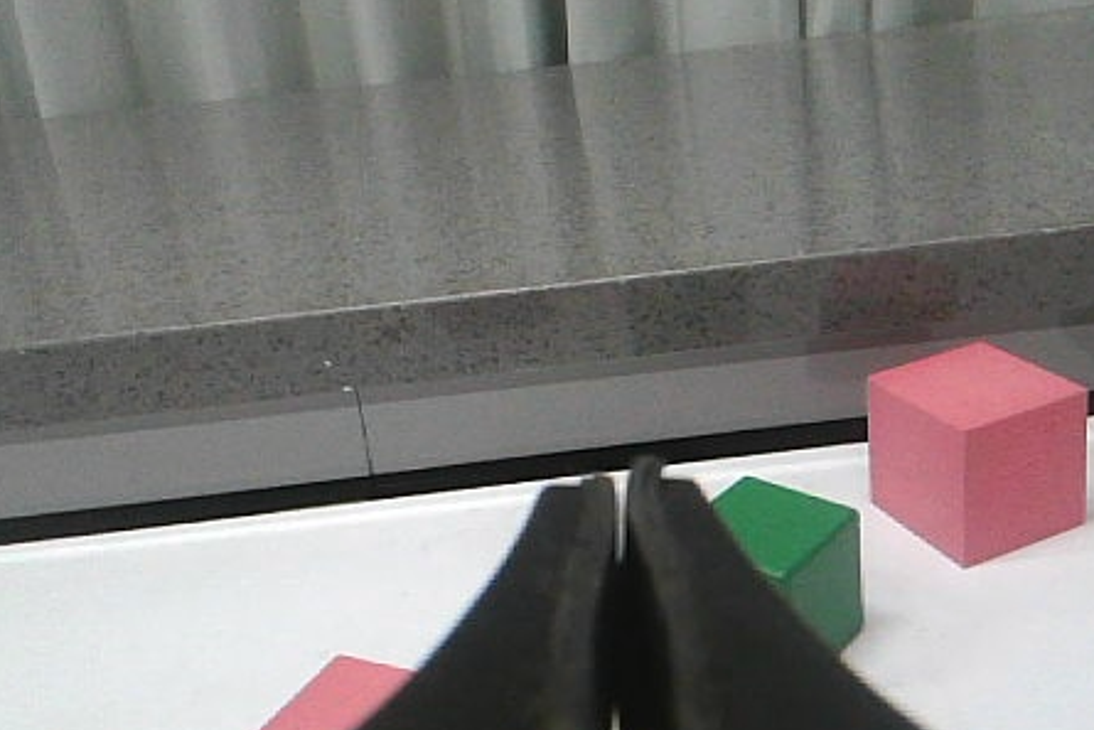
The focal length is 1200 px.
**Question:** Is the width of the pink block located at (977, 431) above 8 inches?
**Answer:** nope

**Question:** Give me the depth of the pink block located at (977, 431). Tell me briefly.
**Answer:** Looks like 17.7 inches.

